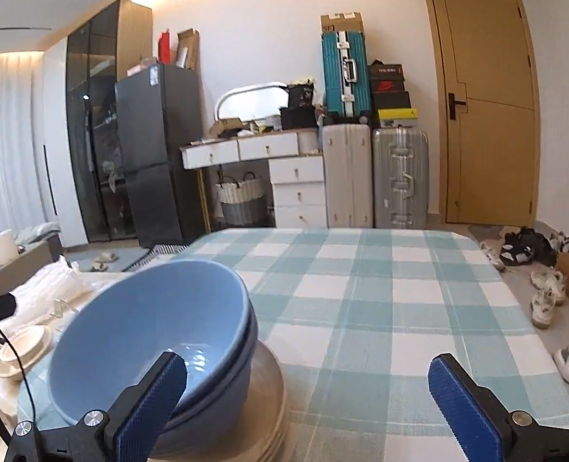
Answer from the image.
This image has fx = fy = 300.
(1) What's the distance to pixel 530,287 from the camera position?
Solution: 115.4 cm from the camera.
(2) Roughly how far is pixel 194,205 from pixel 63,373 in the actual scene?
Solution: Approximately 239.8 cm.
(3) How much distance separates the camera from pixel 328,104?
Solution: 188.9 cm, roughly.
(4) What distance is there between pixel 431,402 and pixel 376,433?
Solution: About 6.8 cm, straight-line.
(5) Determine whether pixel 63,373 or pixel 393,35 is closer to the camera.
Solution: It looks like pixel 63,373 is nearer.
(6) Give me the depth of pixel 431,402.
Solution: Estimated at 22.7 cm.
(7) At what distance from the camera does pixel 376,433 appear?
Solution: The depth is 20.8 cm.
